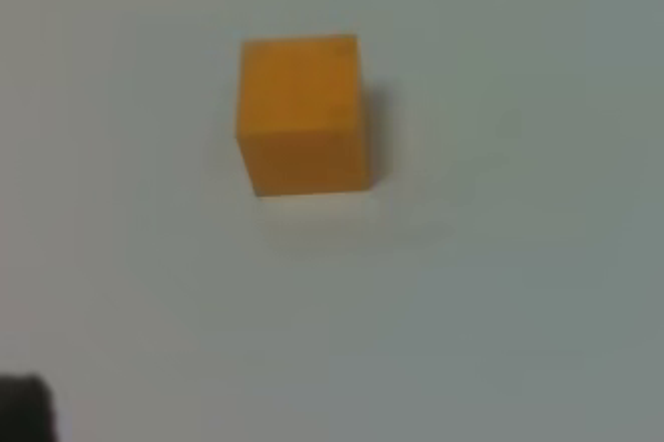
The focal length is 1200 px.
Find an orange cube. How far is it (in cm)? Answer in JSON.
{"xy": [299, 121], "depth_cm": 37.6}
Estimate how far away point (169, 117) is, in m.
0.431
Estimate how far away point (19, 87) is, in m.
0.441
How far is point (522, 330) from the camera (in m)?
0.374
